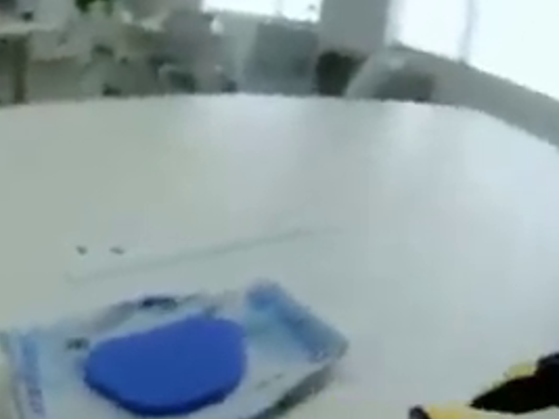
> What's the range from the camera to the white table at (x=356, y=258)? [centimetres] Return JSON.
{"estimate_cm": 46.0}
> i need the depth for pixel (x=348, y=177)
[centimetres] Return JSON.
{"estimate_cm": 68.4}
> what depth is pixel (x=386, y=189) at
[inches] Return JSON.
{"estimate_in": 26.1}
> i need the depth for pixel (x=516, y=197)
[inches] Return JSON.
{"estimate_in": 31.0}
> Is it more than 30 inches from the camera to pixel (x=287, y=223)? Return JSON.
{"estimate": false}
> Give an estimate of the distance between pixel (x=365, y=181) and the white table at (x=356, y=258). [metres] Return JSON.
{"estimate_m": 0.246}
